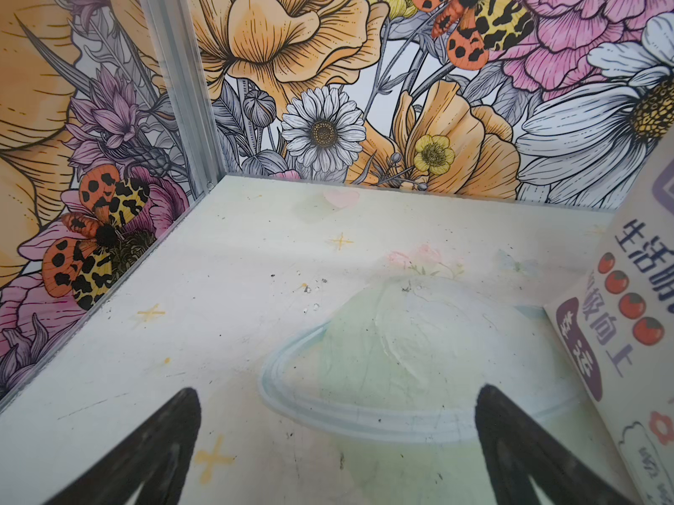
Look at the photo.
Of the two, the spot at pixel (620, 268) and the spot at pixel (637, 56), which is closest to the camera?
spot at pixel (620, 268)
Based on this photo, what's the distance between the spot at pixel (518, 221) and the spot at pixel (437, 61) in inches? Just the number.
8.6
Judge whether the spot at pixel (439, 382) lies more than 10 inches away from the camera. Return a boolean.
false
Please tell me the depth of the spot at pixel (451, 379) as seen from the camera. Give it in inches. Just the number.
8.5
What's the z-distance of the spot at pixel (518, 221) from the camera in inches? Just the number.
14.5
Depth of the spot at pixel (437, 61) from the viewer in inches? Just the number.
13.7
